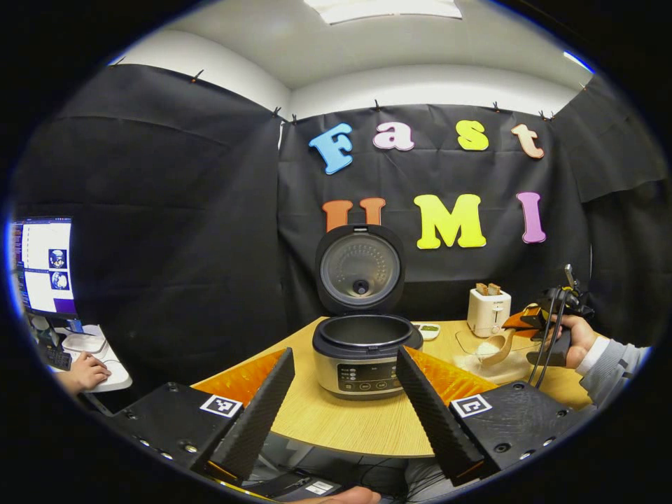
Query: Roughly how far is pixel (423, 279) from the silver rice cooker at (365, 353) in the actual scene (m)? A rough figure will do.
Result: 0.74
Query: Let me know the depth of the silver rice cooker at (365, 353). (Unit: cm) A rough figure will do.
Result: 35
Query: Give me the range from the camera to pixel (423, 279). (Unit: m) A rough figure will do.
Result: 0.99
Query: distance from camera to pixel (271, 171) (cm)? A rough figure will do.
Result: 117
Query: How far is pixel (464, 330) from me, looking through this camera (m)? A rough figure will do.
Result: 0.71
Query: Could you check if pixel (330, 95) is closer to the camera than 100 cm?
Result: no
